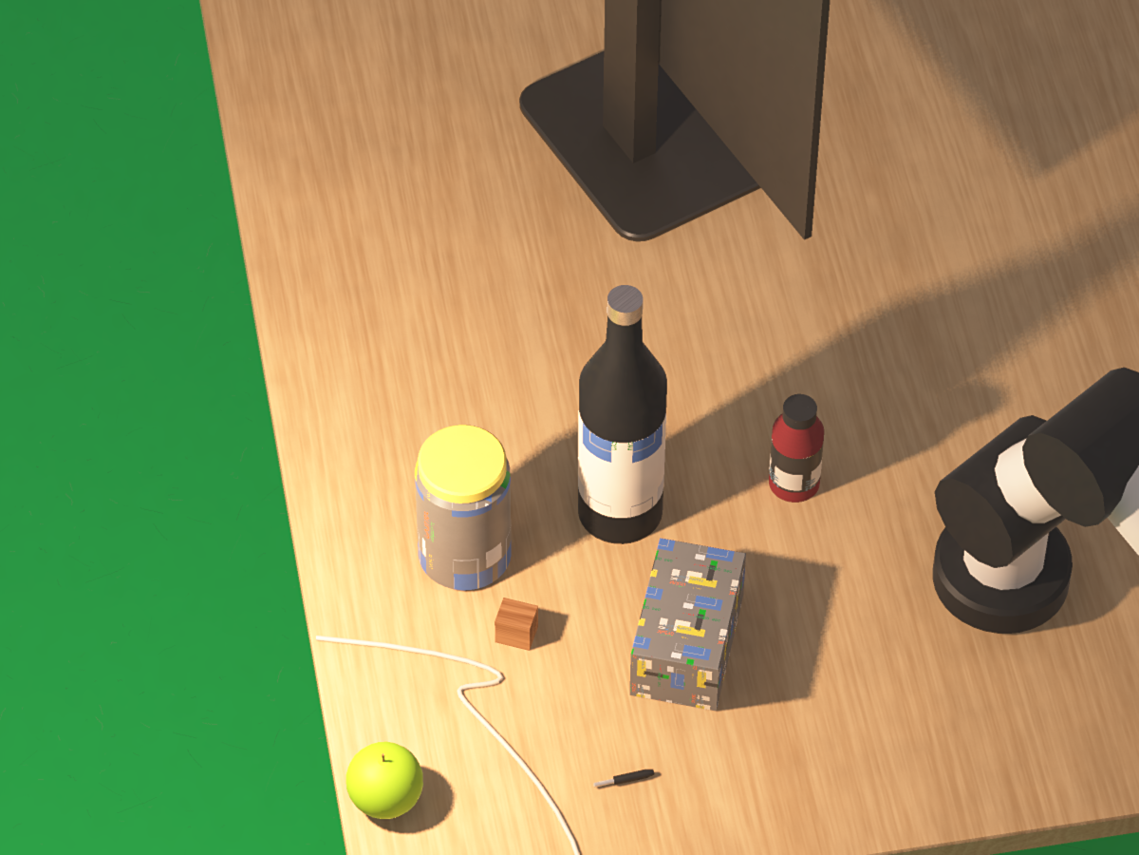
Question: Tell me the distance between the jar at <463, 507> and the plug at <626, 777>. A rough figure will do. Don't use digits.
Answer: Twenty-seven centimetres

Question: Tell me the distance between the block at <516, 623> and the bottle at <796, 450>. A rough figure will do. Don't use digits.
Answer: Twenty-nine centimetres

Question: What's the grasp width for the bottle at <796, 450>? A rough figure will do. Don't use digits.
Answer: Five centimetres

